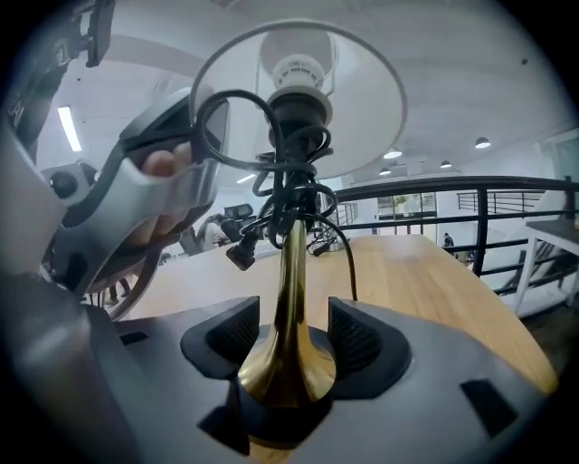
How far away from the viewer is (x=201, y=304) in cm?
28.2

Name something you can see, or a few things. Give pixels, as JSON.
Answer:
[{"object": "brass stem", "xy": [291, 264]}]

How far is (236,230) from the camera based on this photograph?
5.268 ft
